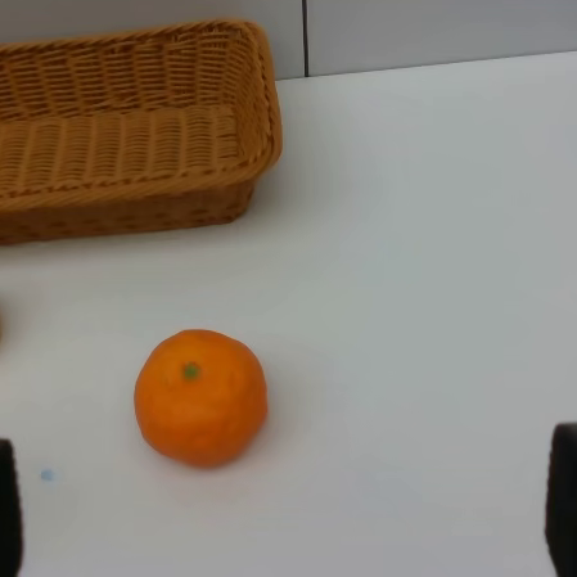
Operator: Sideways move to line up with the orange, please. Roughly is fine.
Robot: Left: 3 centimeters
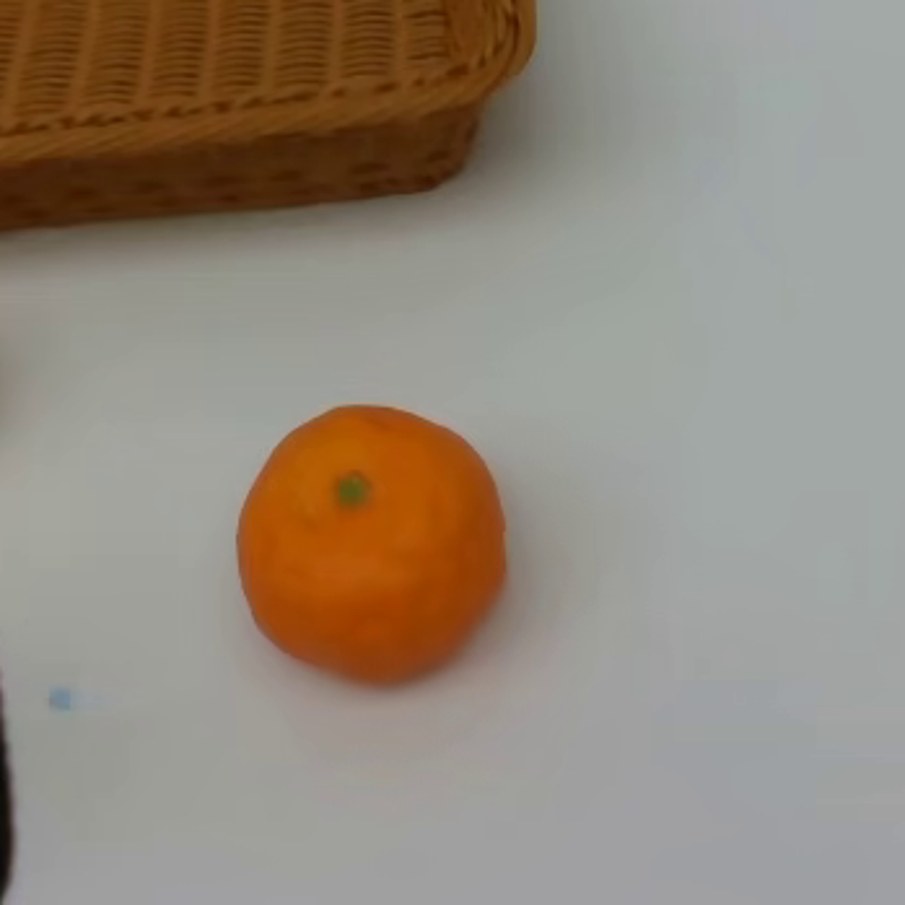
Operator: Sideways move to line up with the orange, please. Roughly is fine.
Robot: Left: 3 centimeters
